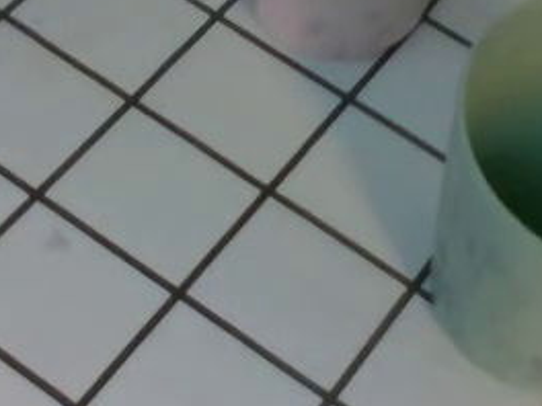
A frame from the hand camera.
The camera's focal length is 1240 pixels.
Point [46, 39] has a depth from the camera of 361 mm.
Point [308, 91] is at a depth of 358 mm.
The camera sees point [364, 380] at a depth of 315 mm.
